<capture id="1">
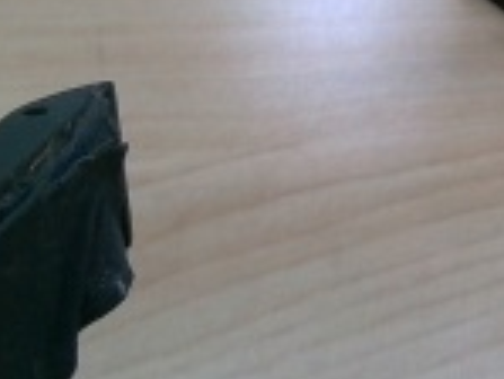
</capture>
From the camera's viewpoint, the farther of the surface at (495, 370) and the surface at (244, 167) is the surface at (244, 167).
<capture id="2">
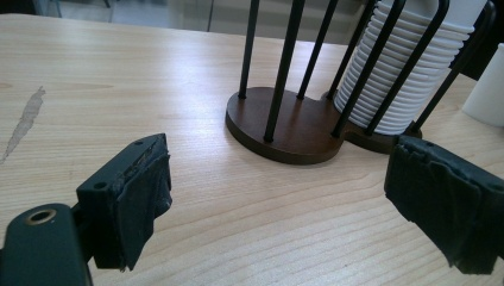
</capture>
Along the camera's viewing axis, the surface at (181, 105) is 0.233 m out.
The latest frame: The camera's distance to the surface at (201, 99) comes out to 0.249 m.
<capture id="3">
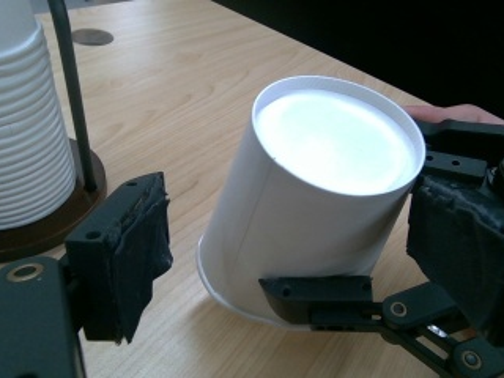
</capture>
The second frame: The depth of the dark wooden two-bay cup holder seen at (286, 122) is 0.225 m.
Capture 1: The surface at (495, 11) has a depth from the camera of 0.208 m.
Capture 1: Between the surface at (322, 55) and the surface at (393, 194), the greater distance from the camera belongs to the surface at (322, 55).
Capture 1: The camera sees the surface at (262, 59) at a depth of 0.190 m.
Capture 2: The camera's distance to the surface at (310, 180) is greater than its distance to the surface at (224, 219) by 0.040 m.
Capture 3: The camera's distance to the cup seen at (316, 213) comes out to 0.104 m.
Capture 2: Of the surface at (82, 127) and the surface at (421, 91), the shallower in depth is the surface at (82, 127).
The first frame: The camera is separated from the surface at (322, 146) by 0.171 m.
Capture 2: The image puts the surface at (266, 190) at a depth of 0.172 m.
